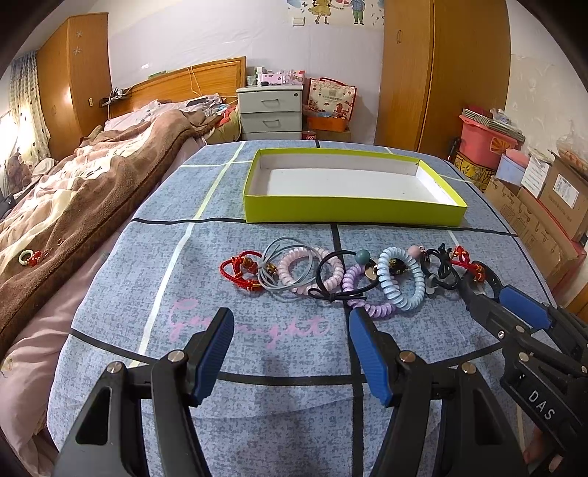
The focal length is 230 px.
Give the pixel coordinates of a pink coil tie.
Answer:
(305, 270)

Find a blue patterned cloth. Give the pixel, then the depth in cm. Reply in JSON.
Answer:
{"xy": [110, 264], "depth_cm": 19.1}

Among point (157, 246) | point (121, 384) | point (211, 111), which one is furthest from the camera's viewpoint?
point (211, 111)

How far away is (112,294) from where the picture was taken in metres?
0.167

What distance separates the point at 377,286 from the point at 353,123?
184.4cm

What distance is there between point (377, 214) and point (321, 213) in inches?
2.44

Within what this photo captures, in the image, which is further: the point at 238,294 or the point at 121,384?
the point at 238,294

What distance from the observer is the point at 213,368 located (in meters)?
0.079

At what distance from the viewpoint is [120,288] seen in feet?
0.566

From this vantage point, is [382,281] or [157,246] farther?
[157,246]

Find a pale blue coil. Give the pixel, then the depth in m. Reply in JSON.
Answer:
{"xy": [401, 279], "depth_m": 0.186}

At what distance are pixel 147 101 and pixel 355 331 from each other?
7.396 ft

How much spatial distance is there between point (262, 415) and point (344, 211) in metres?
0.197

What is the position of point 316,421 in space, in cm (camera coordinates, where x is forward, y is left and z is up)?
(10.6, -1.6, -10.0)

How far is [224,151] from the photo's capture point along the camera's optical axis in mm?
410

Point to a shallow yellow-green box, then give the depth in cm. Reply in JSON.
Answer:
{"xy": [349, 211], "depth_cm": 22.7}

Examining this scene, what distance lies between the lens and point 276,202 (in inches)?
8.64

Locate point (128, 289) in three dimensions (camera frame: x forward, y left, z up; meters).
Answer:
(0.172, 0.154, -0.035)

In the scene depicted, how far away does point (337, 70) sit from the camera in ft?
4.223

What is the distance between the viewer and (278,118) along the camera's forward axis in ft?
3.973

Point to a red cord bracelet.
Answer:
[239,272]

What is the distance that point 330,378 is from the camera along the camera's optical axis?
4.91 inches

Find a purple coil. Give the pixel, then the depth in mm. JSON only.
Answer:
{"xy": [364, 297], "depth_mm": 163}
